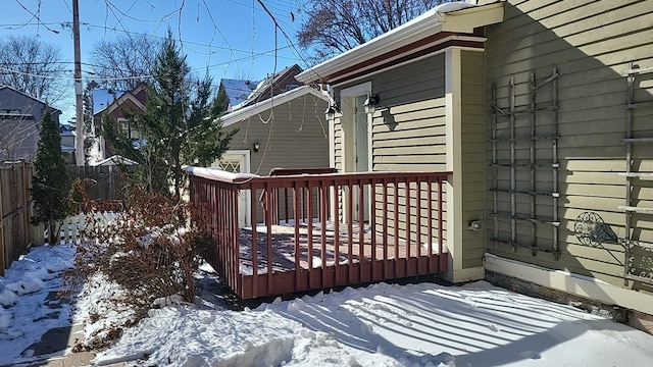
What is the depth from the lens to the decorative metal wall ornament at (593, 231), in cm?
382.0
